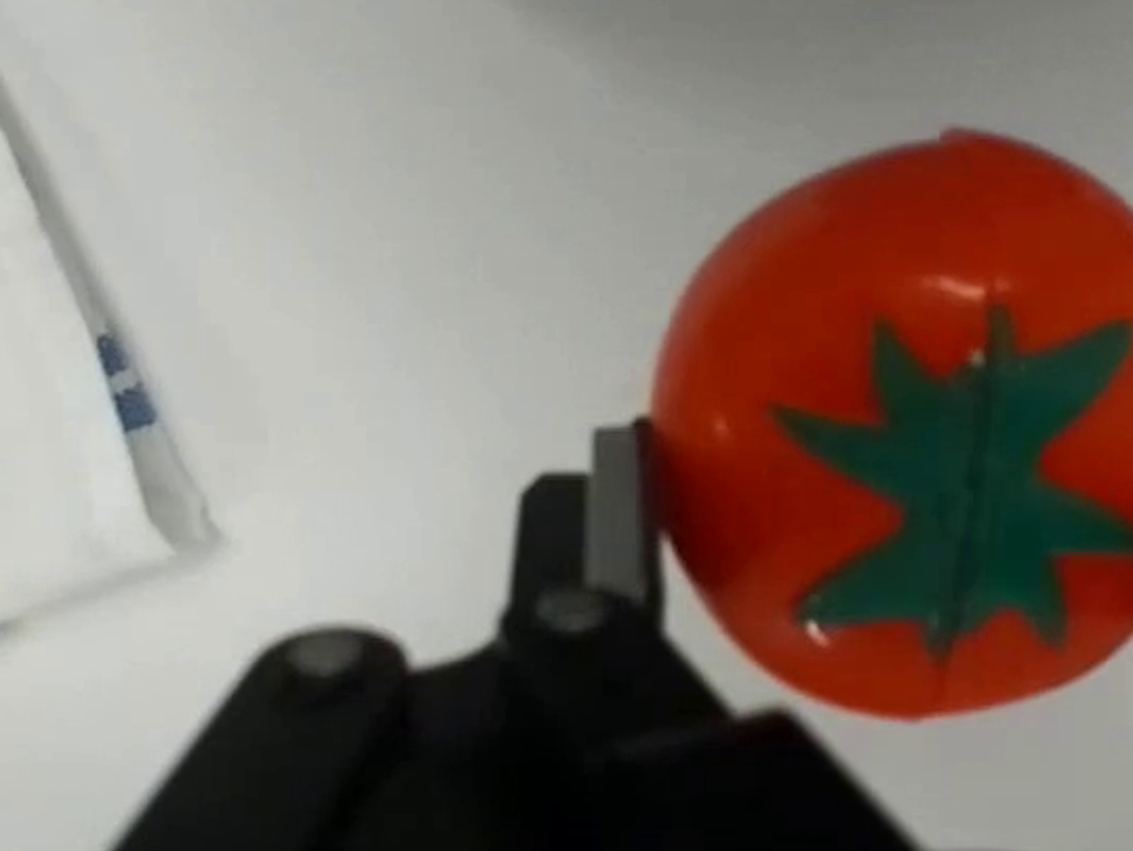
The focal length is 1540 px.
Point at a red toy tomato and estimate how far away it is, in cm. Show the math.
Position in the image: (952, 218)
Endpoints: (855, 161), (1014, 700)
Size in the image = √((1014 − 855)² + (700 − 161)²) = 562 px
True size ≈ 5.6 cm
Depth = focal length × true size ÷ size in the image = 1540 × 5.6 ÷ 562 = 15.3 cm
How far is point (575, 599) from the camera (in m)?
0.125
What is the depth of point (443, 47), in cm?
32.1
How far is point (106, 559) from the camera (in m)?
0.348
